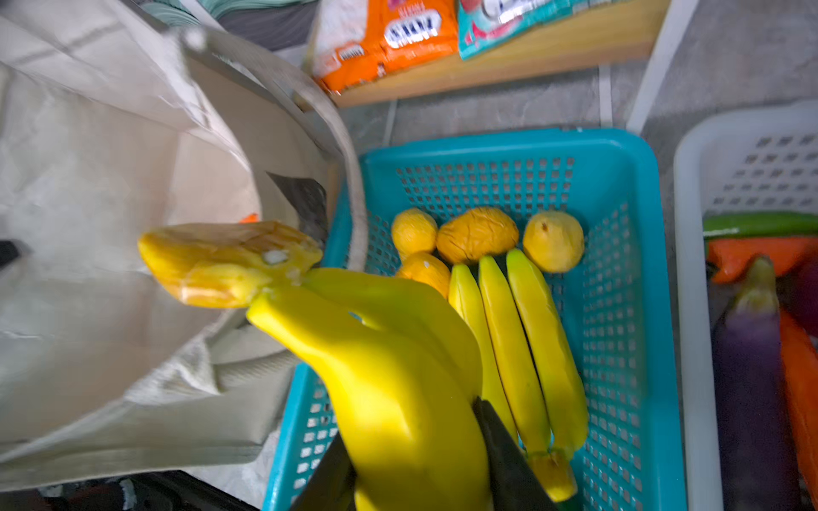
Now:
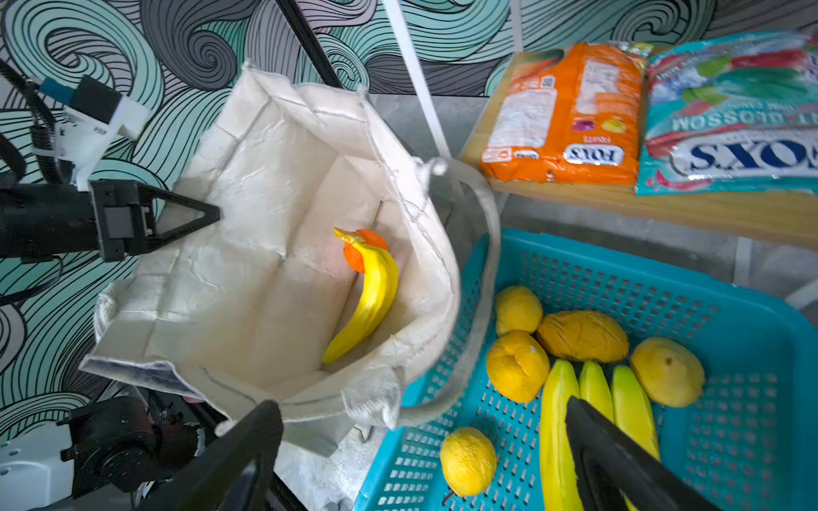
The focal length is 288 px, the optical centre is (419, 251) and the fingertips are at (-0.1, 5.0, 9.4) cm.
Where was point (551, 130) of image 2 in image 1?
[369, 17]
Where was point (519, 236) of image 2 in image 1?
[385, 153]
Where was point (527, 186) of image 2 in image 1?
[363, 89]
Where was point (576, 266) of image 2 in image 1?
[446, 166]
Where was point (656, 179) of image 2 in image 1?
[473, 33]
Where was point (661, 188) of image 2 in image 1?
[480, 43]
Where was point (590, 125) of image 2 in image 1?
out of view
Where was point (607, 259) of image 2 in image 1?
[467, 146]
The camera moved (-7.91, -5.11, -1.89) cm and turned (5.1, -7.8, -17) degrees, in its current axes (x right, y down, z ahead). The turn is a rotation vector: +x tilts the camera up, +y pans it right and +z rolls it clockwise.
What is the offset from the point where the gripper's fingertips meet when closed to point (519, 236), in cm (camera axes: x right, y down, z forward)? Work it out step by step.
Match in image 1: (385, 153)
Lens distortion: small
With the camera's turn undone = (385, 153) rotated by (-5.1, 7.8, 17) degrees = (450, 181)
Shift in x = 450 - 519 = -69 px
Pixels from centre = 450 - 419 = 31 px
Depth = (focal length * move right - pixels from centre * move ahead) / shift = (288 * (-7.91) - 31 * (-1.89)) / (-69) = (-2278.08 - (-58.59)) / (-69) = -2219.49 / (-69) = 32.2 cm
Right of the camera = (x - centre x) * depth / focal length = (519 - 419) * 32.2 / 288 = 11.2 cm
Down from the camera = (y - centre y) * depth / focal length = (236 - 251) * 32.2 / 288 = -1.7 cm
Offset = (right, down, depth) - fingertips = (11.2, -1.7, 32.2) - (-0.1, 5.0, 9.4) = (11.3, -6.7, 22.8) cm
Between the fingers? no
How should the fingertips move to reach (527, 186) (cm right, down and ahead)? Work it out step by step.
Match in image 1: (363, 89)
Lens distortion: small
With the camera's turn undone = (363, 89) rotated by (-5.1, 7.8, 17) degrees = (447, 119)
Shift in x = 447 - 527 = -80 px
Pixels from centre = 447 - 419 = 28 px
Depth = (focal length * move right - pixels from centre * move ahead) / shift = (288 * (-7.91) - 28 * (-1.89)) / (-80) = (-2278.08 - (-52.92)) / (-80) = -2225.16 / (-80) = 27.8 cm
Right of the camera ~ 10.4 cm
Down from the camera ~ -5.9 cm
Offset = (right, down, depth) - fingertips = (10.4, -5.9, 27.8) - (-0.1, 5.0, 9.4) = (10.5, -10.9, 18.4) cm
Between the fingers? no
